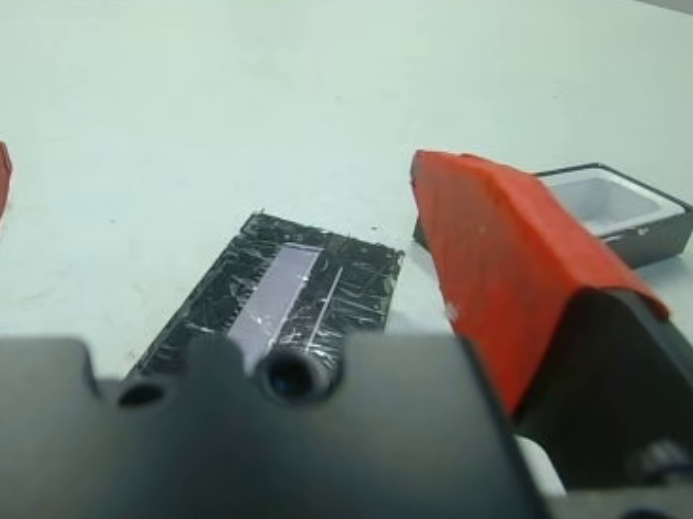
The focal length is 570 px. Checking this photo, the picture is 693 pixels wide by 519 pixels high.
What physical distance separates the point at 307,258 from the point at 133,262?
0.07m

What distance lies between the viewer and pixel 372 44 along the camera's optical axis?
0.51 metres

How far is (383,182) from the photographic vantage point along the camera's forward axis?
0.29 meters

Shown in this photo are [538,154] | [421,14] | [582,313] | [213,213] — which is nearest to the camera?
[582,313]

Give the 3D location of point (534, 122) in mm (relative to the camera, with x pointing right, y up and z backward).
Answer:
(120, 91, -403)

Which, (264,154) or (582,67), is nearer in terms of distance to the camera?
(264,154)

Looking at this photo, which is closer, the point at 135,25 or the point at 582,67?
the point at 135,25

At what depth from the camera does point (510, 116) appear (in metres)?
0.40

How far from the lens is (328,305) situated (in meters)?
0.17

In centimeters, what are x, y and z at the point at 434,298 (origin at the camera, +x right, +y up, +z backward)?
(3.1, -1.4, -22.0)

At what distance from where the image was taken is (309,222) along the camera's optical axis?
0.810 feet

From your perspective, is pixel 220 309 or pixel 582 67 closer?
pixel 220 309

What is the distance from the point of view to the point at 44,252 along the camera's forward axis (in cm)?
19.4

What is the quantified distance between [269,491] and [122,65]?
0.39 m

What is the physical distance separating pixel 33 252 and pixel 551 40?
1.890 ft

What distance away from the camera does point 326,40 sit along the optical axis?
0.50 m

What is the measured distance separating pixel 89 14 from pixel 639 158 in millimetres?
433

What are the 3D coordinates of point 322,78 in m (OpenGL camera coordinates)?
(-0.016, 0.131, -0.410)

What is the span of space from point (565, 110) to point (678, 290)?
0.21 m

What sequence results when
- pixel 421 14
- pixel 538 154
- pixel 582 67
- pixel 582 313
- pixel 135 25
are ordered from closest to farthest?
pixel 582 313 → pixel 538 154 → pixel 135 25 → pixel 582 67 → pixel 421 14

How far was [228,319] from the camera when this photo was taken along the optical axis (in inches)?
6.05

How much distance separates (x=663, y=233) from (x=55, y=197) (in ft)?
0.82

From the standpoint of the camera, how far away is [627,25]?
2.420 feet
